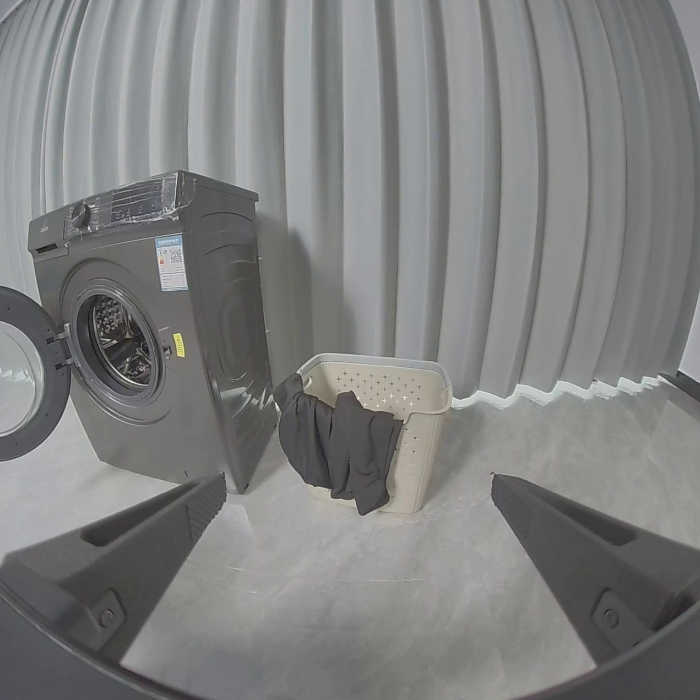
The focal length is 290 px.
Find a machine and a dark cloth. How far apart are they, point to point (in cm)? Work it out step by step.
Machine: pixel (148, 312), depth ≈ 56.4 cm
Dark cloth: pixel (342, 447), depth ≈ 58.3 cm
Difference in the image plane ≈ 52.8 cm
Depth difference = 58.3 − 56.4 = 1.9 cm
Distance = √(difference in the image plane² + depth difference²) = √(52.8² + 1.9²) = 52.8 cm
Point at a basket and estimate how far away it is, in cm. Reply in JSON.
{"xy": [412, 391], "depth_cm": 81.7}
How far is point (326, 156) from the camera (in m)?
0.916
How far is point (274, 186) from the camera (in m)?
0.968
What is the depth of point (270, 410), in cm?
100.5
